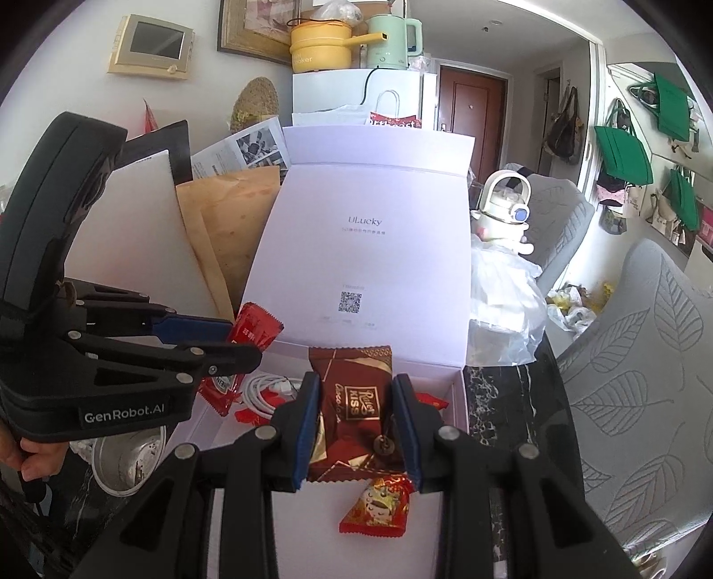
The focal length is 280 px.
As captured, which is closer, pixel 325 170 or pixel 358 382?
pixel 358 382

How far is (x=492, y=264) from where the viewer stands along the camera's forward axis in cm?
26.5

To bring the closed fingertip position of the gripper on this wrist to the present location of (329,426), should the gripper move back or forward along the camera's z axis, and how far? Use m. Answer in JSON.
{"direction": "back", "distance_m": 0.024}

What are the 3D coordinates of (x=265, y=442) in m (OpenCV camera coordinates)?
(-0.027, 0.040, 0.071)

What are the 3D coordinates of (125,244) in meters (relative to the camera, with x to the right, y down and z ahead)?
(-0.242, -0.068, 0.209)

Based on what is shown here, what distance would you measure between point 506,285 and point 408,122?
0.767 m

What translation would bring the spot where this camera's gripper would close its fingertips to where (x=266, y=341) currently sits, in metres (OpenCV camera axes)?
(-0.056, -0.016, 0.034)

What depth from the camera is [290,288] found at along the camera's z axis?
0.262 meters

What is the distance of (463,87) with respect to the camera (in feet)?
8.228

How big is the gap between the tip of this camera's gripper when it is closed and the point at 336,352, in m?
0.019

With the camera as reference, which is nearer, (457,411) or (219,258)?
(457,411)

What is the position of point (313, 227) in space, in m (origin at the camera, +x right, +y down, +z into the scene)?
(-0.044, -0.086, 0.280)

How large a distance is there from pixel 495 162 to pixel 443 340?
156.64 inches

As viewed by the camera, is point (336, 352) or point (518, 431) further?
point (518, 431)

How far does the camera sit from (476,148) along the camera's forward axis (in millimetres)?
3029

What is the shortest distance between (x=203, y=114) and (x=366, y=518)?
0.837 meters

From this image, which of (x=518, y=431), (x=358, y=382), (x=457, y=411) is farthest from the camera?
(x=518, y=431)

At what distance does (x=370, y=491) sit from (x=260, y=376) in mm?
163

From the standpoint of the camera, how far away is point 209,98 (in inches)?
19.20

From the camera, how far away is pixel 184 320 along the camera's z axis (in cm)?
14.1

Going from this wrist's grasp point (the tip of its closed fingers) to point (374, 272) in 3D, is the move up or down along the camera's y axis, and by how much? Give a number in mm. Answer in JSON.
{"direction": "up", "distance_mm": 70}

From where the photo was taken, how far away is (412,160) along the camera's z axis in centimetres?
28.3

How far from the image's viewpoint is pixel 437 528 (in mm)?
160

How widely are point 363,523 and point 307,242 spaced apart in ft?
0.850

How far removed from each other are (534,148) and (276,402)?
130.80 inches

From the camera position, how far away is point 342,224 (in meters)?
0.277

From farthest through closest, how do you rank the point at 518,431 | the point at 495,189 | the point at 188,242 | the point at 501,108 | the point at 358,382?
the point at 501,108 > the point at 495,189 > the point at 188,242 > the point at 518,431 > the point at 358,382
